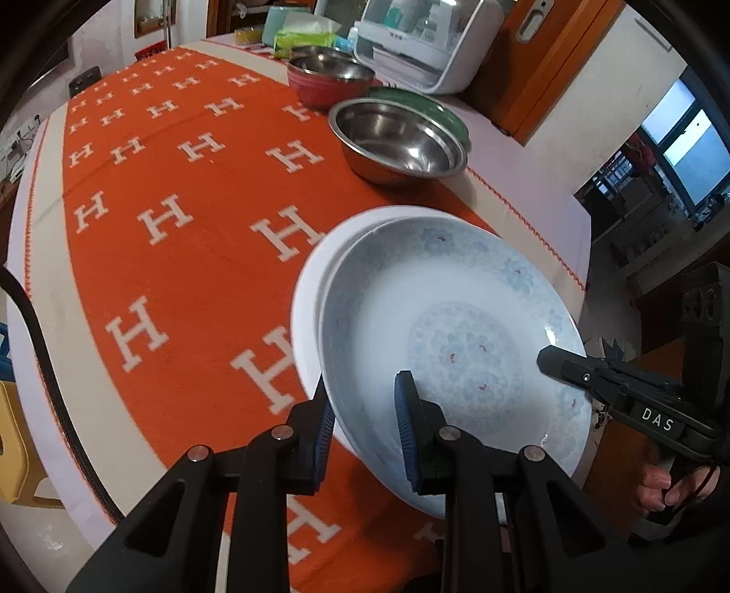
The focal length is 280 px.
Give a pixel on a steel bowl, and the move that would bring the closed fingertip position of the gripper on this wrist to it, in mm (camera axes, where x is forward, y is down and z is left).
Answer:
(399, 142), offset (169, -240, -44)

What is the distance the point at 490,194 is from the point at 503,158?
0.496 ft

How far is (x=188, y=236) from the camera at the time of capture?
0.20 metres

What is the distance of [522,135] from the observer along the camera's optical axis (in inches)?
17.94

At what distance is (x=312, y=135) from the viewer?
0.28 metres

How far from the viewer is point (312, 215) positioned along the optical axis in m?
0.23

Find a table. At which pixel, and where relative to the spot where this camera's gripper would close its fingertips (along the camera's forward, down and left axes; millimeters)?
(516,151), offset (308, -352, -305)

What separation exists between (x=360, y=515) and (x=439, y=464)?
124mm

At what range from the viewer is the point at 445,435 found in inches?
2.96

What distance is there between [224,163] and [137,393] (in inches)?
9.03

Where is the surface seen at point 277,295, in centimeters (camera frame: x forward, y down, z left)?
(19.6, -1.0, 6.3)

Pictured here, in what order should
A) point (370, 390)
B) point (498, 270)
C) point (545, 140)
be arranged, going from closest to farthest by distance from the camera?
1. point (370, 390)
2. point (498, 270)
3. point (545, 140)

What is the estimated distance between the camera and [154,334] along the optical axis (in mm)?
159

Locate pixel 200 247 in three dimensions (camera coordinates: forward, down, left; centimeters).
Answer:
(19.5, -5.0, 13.1)

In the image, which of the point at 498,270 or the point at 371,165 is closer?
the point at 498,270

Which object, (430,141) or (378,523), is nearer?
(378,523)

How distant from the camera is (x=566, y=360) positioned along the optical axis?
145 mm

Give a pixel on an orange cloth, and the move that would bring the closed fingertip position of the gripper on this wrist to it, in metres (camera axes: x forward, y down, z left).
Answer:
(183,192), offset (0.080, -0.147, 0.172)

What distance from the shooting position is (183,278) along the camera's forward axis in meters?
0.18

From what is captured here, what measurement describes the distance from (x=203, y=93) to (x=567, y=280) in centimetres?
60.5
